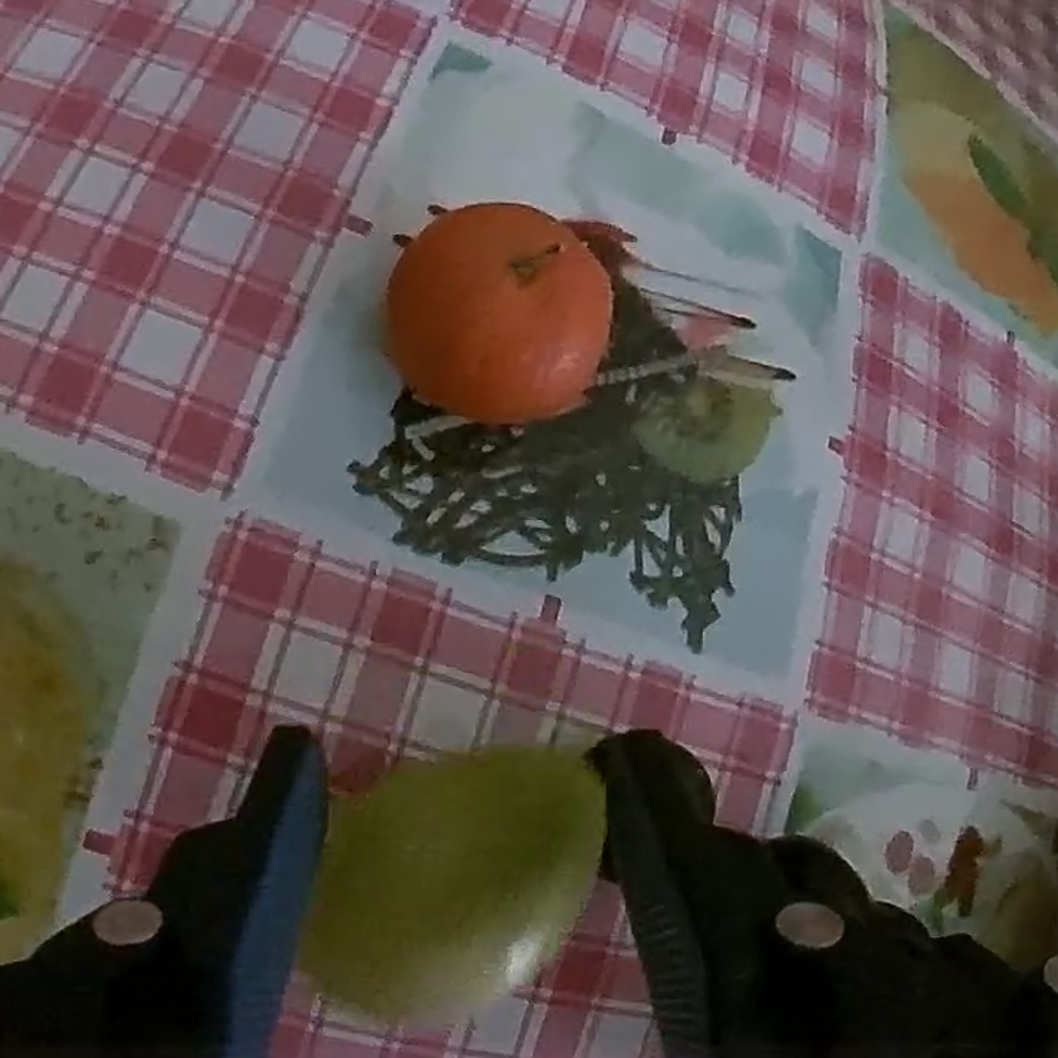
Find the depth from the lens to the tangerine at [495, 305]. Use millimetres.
About 145 millimetres.
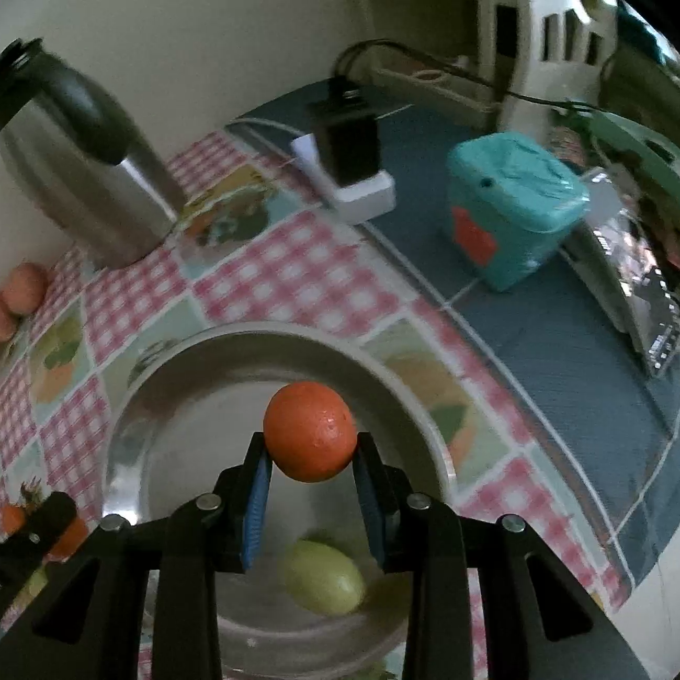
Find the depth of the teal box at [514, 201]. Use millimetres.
About 128 millimetres.
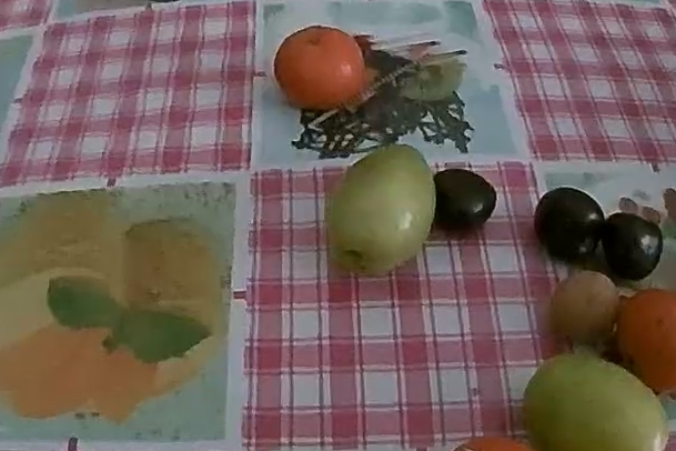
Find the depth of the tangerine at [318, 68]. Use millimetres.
About 280 millimetres.
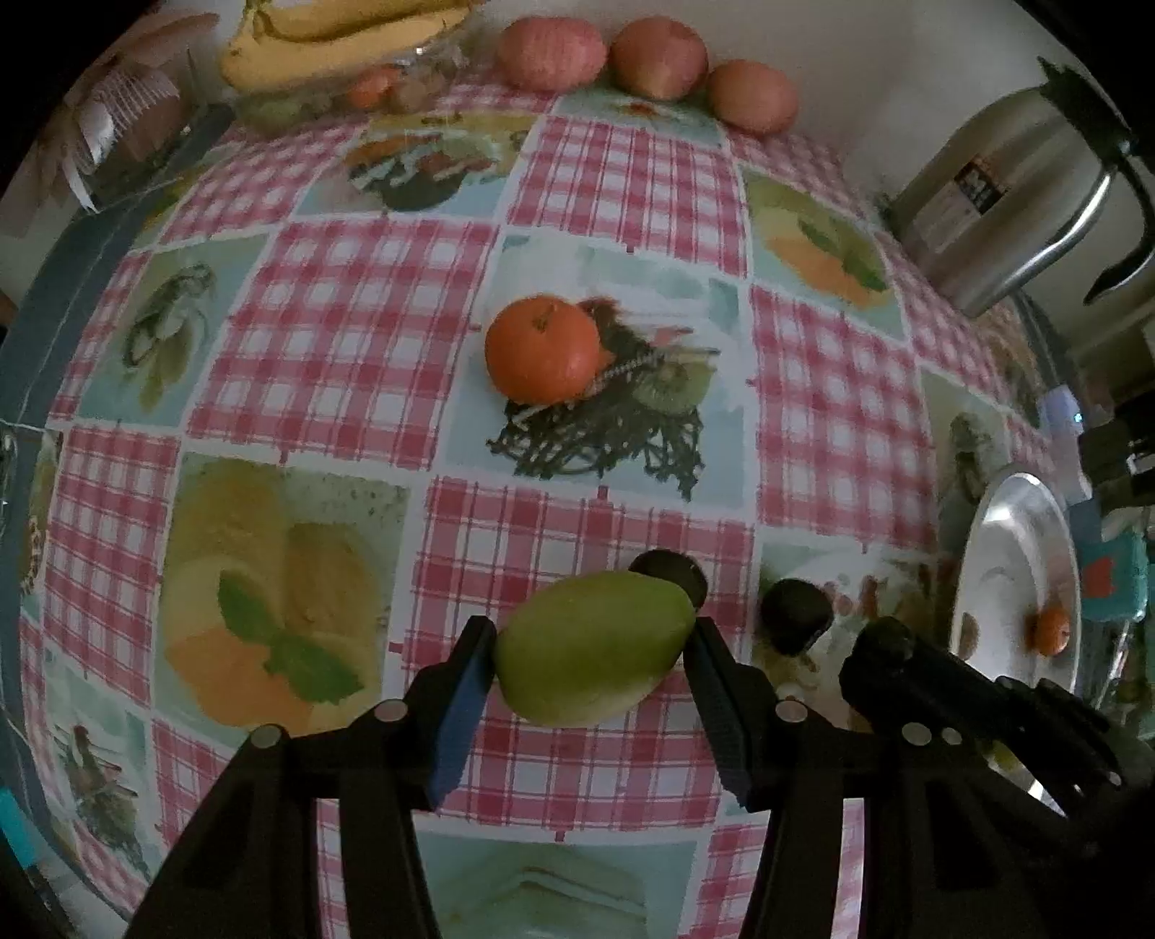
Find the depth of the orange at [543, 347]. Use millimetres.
About 134 millimetres.
